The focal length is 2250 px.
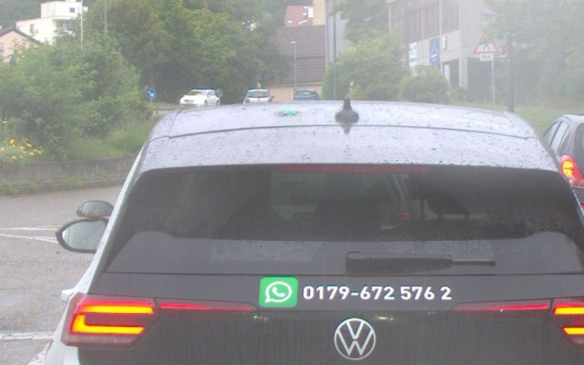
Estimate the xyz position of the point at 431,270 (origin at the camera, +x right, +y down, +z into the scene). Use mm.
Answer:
(367, 230, 5899)

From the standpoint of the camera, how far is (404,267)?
593cm

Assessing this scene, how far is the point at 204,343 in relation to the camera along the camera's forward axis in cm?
585

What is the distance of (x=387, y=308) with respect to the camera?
231 inches

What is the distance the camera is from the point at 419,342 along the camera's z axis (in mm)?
5867

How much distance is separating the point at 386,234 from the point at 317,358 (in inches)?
14.4

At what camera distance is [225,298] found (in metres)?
5.95

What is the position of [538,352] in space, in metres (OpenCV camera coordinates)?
(0.65, 0.45, 5.92)

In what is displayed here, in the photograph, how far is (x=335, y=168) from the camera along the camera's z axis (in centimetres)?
580

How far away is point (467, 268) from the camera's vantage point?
230 inches

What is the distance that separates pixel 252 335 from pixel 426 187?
2.02 feet

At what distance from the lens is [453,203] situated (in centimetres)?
591

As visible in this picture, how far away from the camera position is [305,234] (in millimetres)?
5900

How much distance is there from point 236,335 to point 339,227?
1.28 feet

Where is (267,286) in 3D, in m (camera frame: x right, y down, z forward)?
(-0.07, 0.27, 5.87)

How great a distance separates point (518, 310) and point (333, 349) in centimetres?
49

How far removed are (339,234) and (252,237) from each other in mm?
240

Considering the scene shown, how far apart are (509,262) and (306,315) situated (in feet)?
1.92
